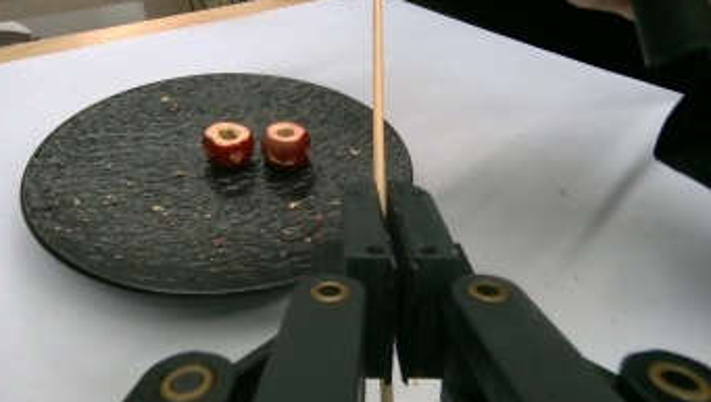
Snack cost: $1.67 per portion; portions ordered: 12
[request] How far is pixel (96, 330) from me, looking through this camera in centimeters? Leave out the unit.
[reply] 19
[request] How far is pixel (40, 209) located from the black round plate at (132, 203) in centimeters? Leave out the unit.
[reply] 4
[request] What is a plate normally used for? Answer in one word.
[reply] Serving
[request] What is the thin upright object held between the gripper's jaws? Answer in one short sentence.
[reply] It is a thin wooden stick.
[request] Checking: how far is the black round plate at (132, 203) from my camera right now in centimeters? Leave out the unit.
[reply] 23
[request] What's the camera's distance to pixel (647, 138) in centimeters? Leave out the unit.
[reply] 37
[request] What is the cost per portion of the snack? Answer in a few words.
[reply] $1.67 per portion
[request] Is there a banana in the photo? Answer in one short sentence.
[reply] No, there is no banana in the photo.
